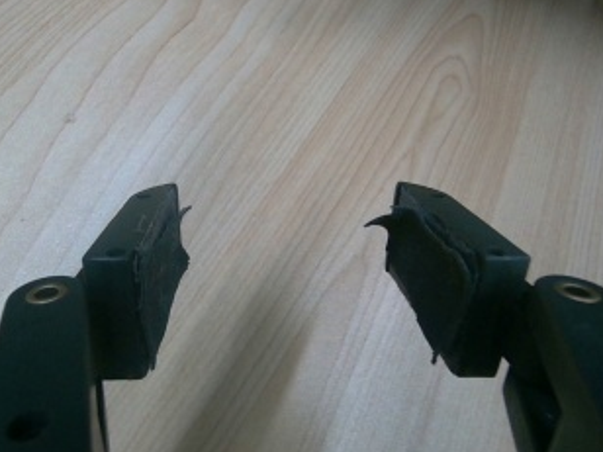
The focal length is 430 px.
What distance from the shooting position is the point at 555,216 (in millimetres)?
180

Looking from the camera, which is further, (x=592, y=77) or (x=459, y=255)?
(x=592, y=77)

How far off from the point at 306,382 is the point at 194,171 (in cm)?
7.9

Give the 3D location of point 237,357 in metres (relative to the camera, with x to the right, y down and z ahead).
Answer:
(-0.019, 0.039, 0.124)

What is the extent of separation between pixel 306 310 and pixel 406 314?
0.034 meters

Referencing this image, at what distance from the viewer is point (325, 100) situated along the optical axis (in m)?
0.176

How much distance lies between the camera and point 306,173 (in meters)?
0.158

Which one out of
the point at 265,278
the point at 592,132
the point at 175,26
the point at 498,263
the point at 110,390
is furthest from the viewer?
the point at 592,132

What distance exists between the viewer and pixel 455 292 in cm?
8.3

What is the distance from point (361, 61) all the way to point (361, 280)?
102mm

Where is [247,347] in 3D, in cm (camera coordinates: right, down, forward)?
(-1.6, 3.6, 12.6)

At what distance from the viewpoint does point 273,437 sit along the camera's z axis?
0.385 ft

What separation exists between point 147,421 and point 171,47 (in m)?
0.138

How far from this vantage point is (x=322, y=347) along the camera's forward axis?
132mm

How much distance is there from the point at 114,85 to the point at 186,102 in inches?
1.09

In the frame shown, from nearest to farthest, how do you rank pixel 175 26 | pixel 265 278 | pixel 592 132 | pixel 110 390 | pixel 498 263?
pixel 498 263
pixel 110 390
pixel 265 278
pixel 175 26
pixel 592 132

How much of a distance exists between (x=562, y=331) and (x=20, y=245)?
0.135m

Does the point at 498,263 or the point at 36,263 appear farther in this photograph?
the point at 36,263

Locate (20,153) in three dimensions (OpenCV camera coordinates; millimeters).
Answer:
(-94, -24, 132)

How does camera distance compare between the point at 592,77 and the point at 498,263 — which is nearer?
the point at 498,263

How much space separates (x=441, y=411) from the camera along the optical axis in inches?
5.24

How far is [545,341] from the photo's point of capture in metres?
0.068

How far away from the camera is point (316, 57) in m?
0.185
